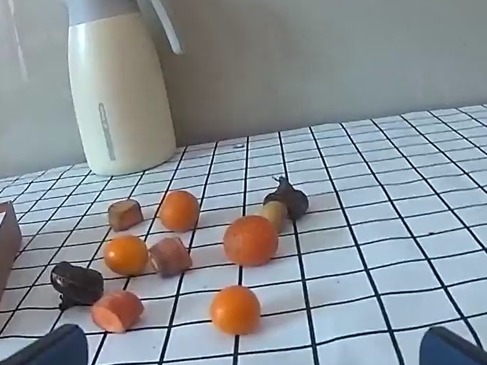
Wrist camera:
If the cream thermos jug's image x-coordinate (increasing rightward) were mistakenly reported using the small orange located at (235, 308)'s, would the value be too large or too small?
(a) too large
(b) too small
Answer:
a
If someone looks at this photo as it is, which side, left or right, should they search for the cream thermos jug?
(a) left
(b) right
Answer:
a
